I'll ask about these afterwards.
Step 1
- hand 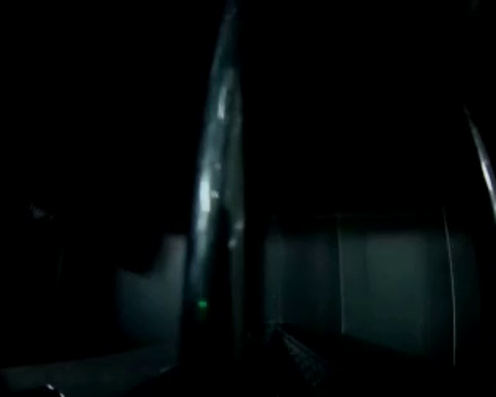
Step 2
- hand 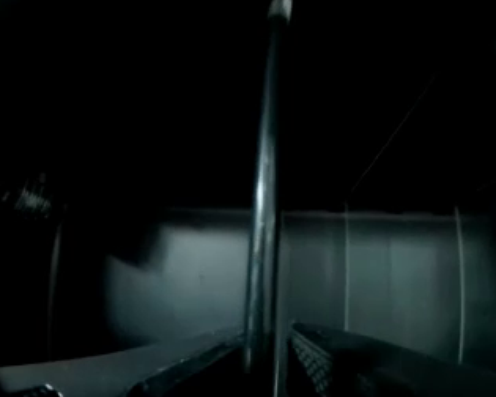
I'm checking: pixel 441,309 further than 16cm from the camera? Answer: Yes.
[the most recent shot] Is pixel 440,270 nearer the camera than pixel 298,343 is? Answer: No.
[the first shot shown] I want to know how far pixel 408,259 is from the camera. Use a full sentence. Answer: The estimated depth of pixel 408,259 from the camera is 22.1cm.
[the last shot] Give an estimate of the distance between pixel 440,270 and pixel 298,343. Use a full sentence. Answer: Pixel 298,343 lies at a distance from pixel 440,270 of about 23.4cm.
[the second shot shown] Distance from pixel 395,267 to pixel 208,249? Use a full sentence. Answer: A straight line from pixel 208,249 to pixel 395,267 would be 20.8cm long.
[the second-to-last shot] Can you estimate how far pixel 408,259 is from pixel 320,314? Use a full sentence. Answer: A straight line from pixel 320,314 to pixel 408,259 would be 11.5cm long.
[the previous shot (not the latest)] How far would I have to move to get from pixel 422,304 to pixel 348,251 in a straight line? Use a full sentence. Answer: The estimated distance from pixel 348,251 to pixel 422,304 is 10.6cm.
